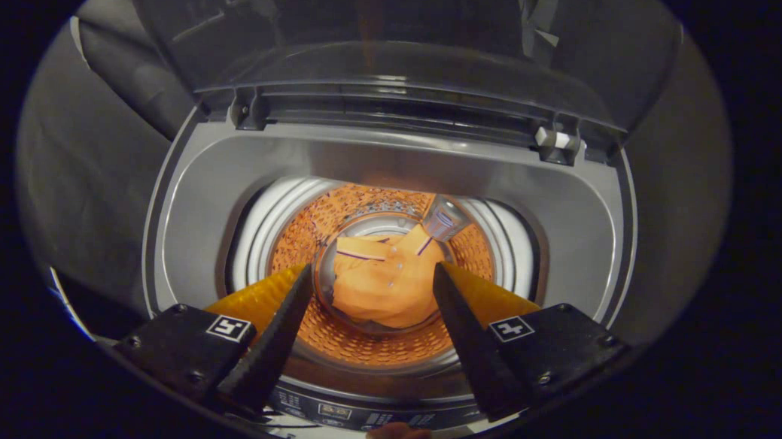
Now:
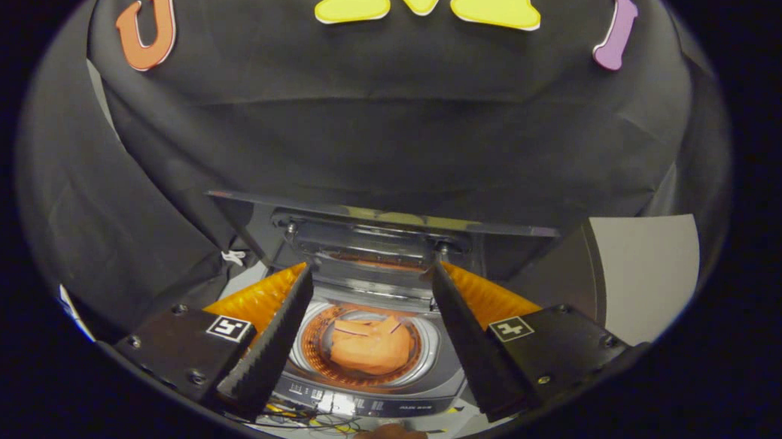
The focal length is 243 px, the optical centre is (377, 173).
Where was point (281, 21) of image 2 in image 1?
out of view
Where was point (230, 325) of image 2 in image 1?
on the gripper
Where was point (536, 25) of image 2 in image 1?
out of view
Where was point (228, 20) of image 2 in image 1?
out of view
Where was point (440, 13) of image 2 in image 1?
out of view
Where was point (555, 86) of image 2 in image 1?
out of view
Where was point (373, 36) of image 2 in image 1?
out of view
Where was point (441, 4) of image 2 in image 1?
out of view
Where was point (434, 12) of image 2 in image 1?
out of view
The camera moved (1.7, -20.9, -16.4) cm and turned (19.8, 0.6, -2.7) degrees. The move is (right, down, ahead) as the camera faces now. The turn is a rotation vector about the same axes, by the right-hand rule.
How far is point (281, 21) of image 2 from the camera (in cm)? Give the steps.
Same point in image 1: out of view, so can't triangulate
Depth by eye: about 32.1 cm
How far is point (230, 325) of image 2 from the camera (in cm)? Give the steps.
Same point in image 1: it moves with the camera, so can't triangulate
Depth by eye: about 6.2 cm
